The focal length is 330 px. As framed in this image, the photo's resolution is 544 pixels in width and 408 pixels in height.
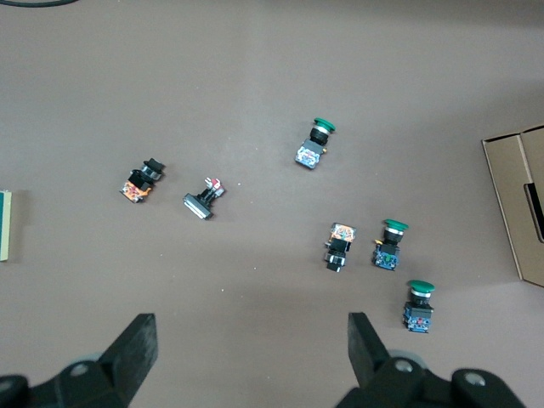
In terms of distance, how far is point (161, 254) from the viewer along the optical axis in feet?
1.855

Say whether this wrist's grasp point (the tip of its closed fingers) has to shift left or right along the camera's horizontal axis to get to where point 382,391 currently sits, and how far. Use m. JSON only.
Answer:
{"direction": "right", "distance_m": 0.041}

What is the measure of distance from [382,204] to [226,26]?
0.398 meters

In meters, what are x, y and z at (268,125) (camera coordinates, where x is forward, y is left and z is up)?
(0.552, 0.010, 0.134)

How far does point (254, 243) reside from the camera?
0.558 meters

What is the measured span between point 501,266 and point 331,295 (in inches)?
11.32

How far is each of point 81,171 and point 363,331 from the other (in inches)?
23.02

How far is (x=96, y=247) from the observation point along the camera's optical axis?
57.0 cm

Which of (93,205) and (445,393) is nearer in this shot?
(445,393)

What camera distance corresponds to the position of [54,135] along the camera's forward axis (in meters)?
0.568

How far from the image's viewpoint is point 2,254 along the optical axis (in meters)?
0.564

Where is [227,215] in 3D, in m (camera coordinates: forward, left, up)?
(0.559, 0.079, -0.017)

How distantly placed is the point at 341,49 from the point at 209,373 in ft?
1.954

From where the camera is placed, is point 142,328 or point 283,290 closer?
point 142,328

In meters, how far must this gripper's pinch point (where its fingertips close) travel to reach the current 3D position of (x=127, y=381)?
0.061

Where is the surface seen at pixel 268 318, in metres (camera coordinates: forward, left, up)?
(0.561, 0.010, -0.193)

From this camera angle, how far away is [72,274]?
573 millimetres

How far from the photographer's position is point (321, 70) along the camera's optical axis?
54.6cm

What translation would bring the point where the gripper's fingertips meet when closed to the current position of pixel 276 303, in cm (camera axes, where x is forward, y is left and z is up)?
(39.5, -1.5, -10.6)

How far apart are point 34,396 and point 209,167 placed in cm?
47.5

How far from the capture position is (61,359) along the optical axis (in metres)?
0.579

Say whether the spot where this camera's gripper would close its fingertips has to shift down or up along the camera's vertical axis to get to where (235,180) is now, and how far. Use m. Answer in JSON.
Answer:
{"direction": "up", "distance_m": 0.102}

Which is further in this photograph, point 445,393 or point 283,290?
point 283,290

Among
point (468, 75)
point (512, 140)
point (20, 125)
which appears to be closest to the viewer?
point (512, 140)

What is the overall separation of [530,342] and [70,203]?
815mm

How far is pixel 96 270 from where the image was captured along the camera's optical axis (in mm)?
571

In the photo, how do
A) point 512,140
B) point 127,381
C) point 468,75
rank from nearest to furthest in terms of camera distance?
point 127,381, point 512,140, point 468,75
